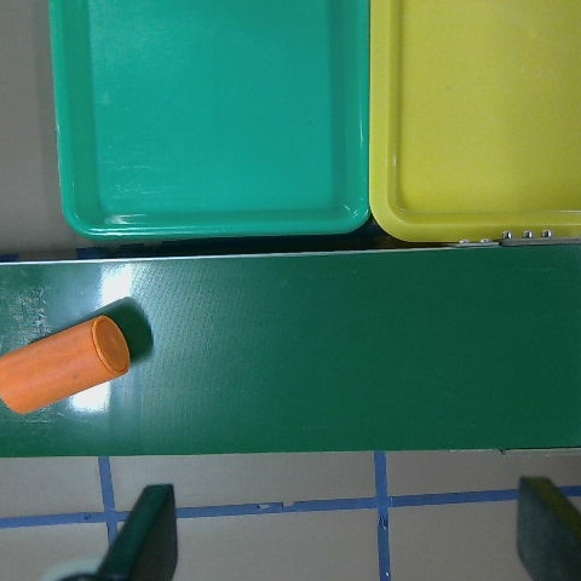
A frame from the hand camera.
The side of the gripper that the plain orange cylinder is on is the left.
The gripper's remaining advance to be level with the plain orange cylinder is twenty-three centimetres.
